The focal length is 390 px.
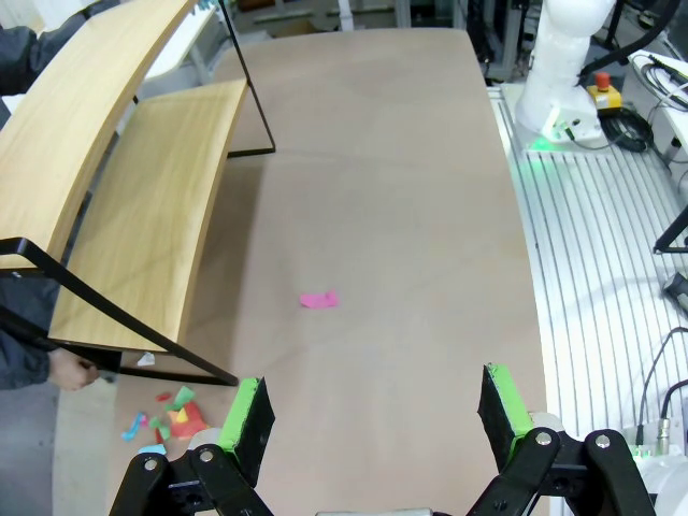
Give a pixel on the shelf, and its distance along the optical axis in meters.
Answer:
[139,216], 0.421 meters

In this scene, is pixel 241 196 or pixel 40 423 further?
pixel 40 423

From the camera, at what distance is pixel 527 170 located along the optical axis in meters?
0.757

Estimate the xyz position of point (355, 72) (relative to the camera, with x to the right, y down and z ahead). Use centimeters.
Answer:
(1.3, -40.1, 74.8)

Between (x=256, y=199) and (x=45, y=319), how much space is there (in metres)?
0.417

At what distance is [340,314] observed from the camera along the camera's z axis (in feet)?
1.672

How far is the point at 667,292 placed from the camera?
1.932 feet

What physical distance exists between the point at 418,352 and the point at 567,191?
515 millimetres

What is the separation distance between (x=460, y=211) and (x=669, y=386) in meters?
0.511

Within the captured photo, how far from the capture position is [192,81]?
1.105m

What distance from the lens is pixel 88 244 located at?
0.414 m

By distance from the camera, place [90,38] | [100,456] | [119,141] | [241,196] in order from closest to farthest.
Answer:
1. [90,38]
2. [119,141]
3. [241,196]
4. [100,456]

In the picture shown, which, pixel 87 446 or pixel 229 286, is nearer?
pixel 229 286

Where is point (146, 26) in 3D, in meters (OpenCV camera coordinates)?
(-0.207, -0.244, 0.308)

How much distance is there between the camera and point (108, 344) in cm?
34.9

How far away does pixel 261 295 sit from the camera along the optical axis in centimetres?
53.6

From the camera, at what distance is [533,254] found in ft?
2.195

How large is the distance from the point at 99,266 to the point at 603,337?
774 millimetres
